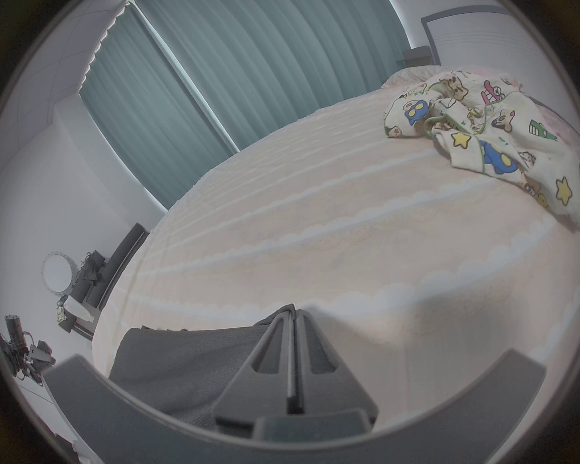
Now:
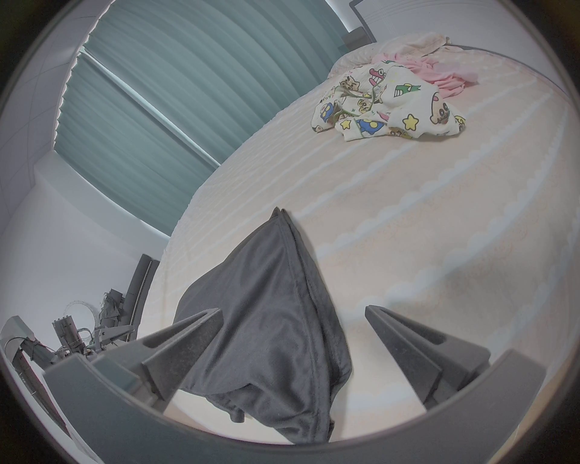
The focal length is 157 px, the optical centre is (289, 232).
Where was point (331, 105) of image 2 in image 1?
[425, 104]
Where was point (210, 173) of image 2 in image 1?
[226, 157]
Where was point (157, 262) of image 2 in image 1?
[147, 235]
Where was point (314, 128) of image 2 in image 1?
[387, 128]
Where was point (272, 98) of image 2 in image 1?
[313, 94]
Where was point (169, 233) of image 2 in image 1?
[168, 208]
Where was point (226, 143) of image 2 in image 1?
[251, 129]
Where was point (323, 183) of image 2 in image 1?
[429, 239]
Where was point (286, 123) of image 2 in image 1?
[329, 119]
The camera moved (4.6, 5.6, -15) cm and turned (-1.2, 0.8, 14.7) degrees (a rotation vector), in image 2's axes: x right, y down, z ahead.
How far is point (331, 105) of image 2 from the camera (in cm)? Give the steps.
Same point in image 1: (425, 104)
Lens distortion: too large to triangulate
Depth by eye ~ 28.9 cm
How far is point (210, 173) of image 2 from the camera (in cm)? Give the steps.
Same point in image 1: (226, 157)
Lens distortion: too large to triangulate
Depth by eye ~ 158.7 cm
